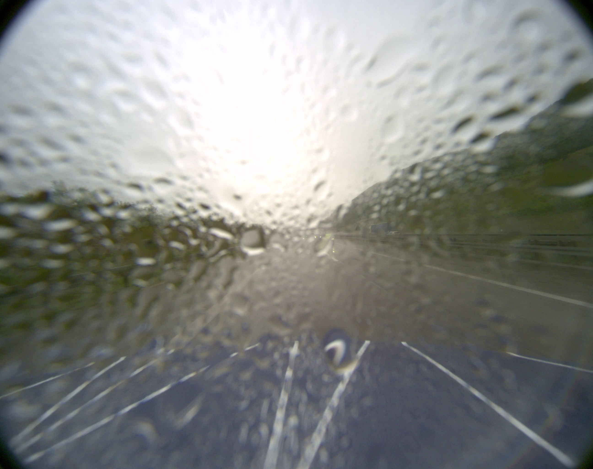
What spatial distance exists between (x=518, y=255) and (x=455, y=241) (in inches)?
259

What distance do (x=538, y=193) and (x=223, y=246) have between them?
58192 mm

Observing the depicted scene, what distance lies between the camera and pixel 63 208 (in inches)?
477

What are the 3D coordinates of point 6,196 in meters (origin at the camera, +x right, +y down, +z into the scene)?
(-13.68, -1.90, 9.77)

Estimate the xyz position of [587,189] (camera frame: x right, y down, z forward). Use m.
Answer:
(42.77, -7.04, 30.75)

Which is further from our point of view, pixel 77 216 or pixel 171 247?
pixel 171 247

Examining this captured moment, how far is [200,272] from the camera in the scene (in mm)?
10182

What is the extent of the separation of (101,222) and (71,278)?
7.69 meters

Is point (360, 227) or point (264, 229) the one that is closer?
point (360, 227)

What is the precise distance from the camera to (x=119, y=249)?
1219 cm

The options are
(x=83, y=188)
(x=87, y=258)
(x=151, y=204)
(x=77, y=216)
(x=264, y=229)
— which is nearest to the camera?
(x=87, y=258)

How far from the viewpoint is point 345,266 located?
35.2ft

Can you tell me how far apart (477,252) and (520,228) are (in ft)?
100

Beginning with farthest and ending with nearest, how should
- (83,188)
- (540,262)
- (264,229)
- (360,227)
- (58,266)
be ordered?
(264,229), (360,227), (83,188), (540,262), (58,266)

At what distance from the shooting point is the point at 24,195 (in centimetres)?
1030

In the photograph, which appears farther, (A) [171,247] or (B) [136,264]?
(A) [171,247]

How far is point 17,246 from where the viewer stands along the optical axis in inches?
327

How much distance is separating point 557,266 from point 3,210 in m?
24.4

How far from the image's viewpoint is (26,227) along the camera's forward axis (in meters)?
9.52

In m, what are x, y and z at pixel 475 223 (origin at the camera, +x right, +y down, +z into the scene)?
(36.34, -2.78, 42.57)

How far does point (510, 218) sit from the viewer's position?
119 ft

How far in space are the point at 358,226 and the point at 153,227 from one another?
3291 centimetres

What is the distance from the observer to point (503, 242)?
10.9 metres
